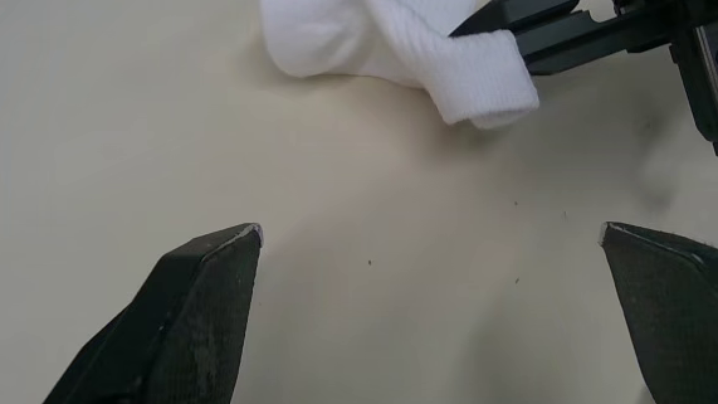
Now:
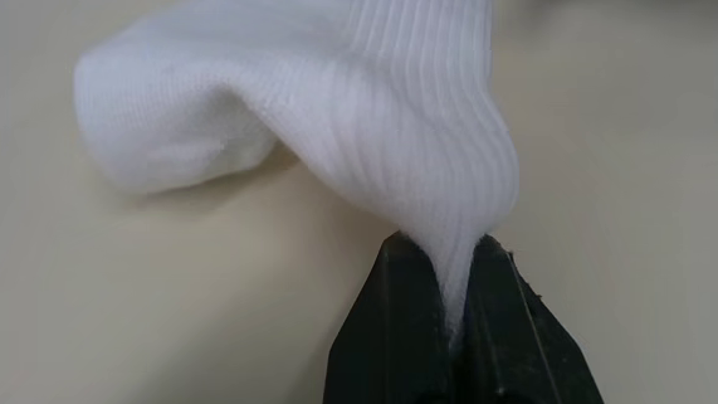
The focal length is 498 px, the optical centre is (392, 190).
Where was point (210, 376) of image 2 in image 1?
[318, 198]
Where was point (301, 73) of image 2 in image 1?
[388, 19]
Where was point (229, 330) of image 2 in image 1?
[326, 175]
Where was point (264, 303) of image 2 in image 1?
[347, 161]
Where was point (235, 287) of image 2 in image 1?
[328, 153]
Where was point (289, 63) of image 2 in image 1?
[381, 14]
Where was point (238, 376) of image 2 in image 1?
[335, 198]
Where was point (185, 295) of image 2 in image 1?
[297, 156]
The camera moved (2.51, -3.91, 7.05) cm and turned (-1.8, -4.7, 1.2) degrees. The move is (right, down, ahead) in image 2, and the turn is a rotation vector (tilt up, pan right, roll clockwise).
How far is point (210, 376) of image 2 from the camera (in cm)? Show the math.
Match in image 1: (318, 198)
Lens distortion: small
With the camera's turn undone = (318, 198) rotated by (1.8, 4.7, -1.2) degrees = (359, 183)
Parallax in y = 183 - 376 = -193 px
Pixels from centre = 183 - 190 = -7 px
Depth = (focal length * move down - pixels from centre * move ahead) / parallax = (498 * (-3.91) - (-7) * 7.05) / (-193) = (-1947.18 - (-49.35)) / (-193) = -1897.83 / (-193) = 9.8 cm
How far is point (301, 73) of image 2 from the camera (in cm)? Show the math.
Match in image 1: (388, 19)
Lens distortion: small
With the camera's turn undone = (388, 19) rotated by (1.8, 4.7, -1.2) degrees = (425, 1)
Parallax in x = 425 - 301 = 124 px
Pixels from centre = 425 - 392 = 33 px
Depth = (focal length * move right - pixels from centre * move ahead) / parallax = (498 * 2.51 - 33 * 7.05) / 124 = (1249.98 - 232.65) / 124 = 1017.33 / 124 = 8.2 cm
